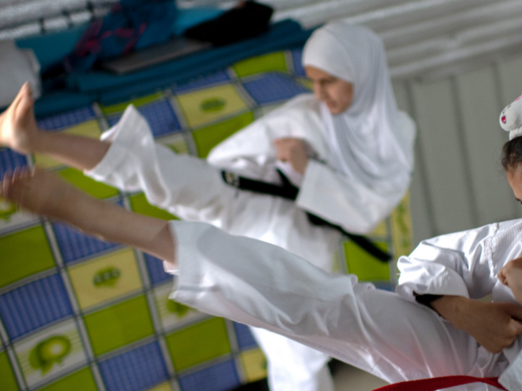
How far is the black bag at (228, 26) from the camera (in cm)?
290.8
